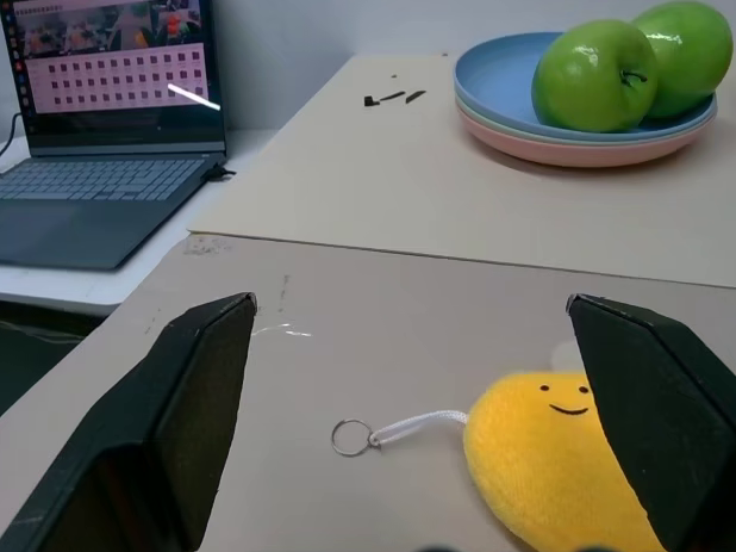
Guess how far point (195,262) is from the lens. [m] Approx. 0.296 m.
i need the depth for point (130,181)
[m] Approx. 0.558 m.
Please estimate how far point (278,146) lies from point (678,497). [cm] Approx. 39.8 cm.
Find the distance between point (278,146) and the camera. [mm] Approx. 416 mm.
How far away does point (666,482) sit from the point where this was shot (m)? Approx. 0.070 m.
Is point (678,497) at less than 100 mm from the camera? Yes.
